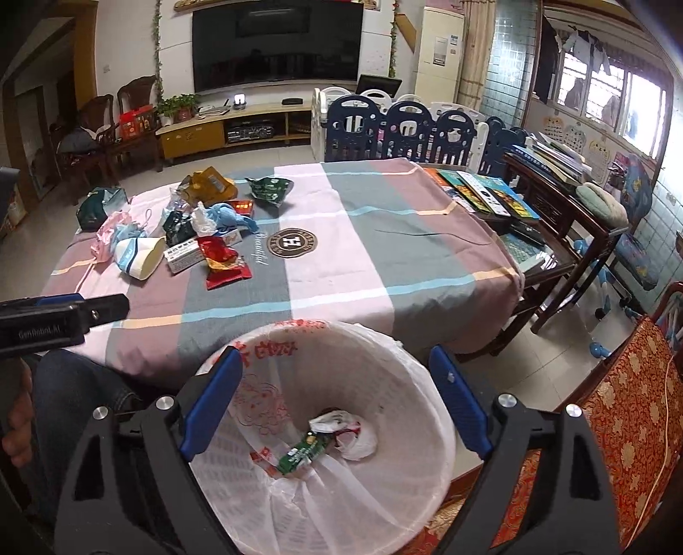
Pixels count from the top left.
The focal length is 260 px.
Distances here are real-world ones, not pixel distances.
The segment joining point (251, 159) and point (284, 307) has a length of 2.08 metres.
The depth of point (284, 307) is 0.34 metres.
Of point (450, 148) and point (251, 159), the one sitting further away is point (251, 159).
Relative to the camera, point (310, 67) sits at a depth of 2.02 metres.
Of point (519, 127) and point (506, 231), nearest the camera position is point (506, 231).
